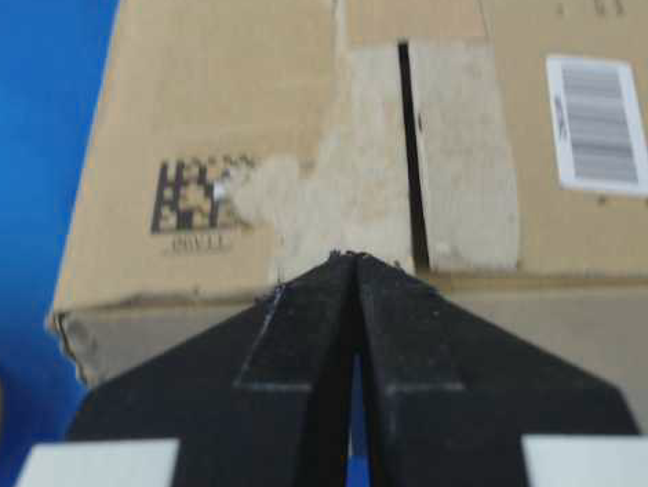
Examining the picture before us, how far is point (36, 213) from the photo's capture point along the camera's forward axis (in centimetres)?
41.6

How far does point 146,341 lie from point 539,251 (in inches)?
4.66

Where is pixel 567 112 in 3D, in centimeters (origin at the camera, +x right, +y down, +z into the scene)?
(8.0, -4.3, 29.1)

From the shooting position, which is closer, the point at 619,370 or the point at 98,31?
the point at 619,370

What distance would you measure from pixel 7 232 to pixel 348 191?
20.4 centimetres

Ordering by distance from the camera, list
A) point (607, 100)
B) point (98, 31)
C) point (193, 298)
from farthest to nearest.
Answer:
point (98, 31) > point (607, 100) > point (193, 298)

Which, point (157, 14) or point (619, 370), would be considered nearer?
point (619, 370)

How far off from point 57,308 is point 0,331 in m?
0.14

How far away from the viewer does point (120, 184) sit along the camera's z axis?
11.10 inches

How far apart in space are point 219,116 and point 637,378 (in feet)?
0.53

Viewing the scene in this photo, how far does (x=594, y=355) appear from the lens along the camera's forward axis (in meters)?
0.28

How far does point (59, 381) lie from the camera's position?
363mm

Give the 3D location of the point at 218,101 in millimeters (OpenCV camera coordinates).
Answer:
(-35, -47, 299)

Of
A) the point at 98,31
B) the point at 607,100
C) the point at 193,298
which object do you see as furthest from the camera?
the point at 98,31

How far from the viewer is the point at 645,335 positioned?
26.9cm

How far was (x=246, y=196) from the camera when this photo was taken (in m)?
0.27

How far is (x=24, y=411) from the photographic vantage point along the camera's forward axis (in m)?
0.36

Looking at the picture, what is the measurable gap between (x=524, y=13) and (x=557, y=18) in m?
0.01

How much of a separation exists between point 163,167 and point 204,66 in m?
0.05

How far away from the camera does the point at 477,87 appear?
29.7cm

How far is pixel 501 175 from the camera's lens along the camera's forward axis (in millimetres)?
273

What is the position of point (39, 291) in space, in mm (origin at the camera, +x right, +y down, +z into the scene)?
(-122, 21, 390)
